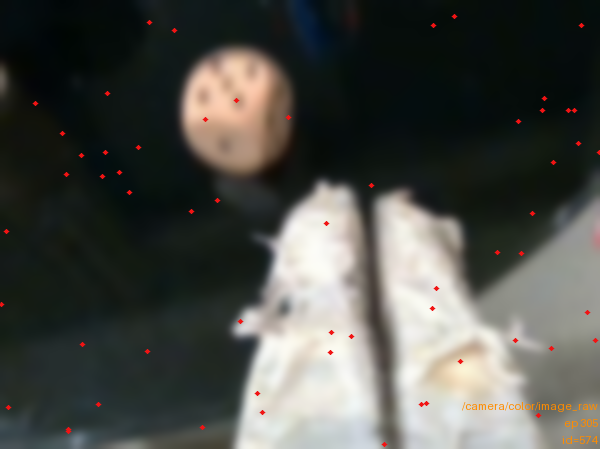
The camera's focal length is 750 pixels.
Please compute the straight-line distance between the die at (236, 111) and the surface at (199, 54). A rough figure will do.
12 cm
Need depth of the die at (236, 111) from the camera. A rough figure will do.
42 cm
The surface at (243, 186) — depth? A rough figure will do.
45 cm
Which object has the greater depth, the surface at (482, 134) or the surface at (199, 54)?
The surface at (199, 54)
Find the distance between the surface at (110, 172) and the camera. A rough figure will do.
48 cm
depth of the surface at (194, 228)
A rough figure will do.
45 cm
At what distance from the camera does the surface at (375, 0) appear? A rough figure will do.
51 cm
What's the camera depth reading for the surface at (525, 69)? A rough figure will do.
46 cm
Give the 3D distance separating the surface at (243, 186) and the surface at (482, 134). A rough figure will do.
15 cm
